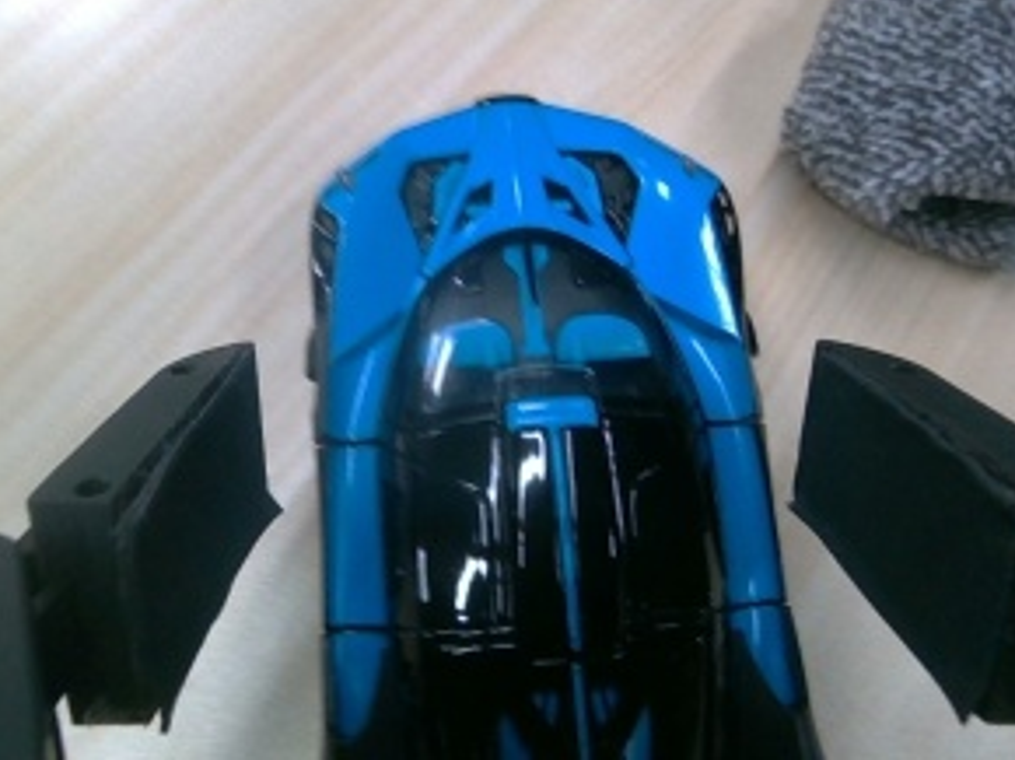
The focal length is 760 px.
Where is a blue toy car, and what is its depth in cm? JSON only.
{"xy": [561, 614], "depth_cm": 8.5}
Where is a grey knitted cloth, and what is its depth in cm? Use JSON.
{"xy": [988, 120], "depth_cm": 12.6}
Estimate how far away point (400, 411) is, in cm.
10.5
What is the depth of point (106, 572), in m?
0.062
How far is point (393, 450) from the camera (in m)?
0.104
